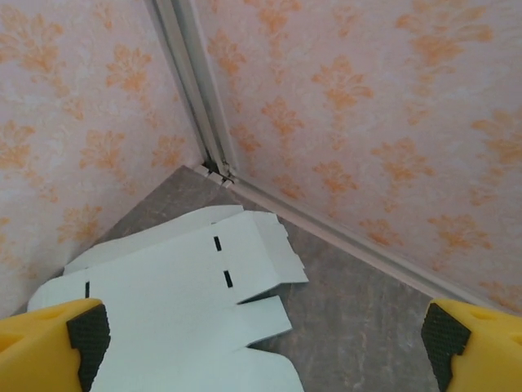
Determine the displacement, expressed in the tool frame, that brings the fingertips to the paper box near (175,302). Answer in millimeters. 89 mm left, 164 mm down, 169 mm forward
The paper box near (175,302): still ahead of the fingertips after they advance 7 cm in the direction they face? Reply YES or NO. YES
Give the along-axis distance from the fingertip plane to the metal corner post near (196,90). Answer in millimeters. 348 mm
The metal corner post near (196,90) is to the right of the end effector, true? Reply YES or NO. NO
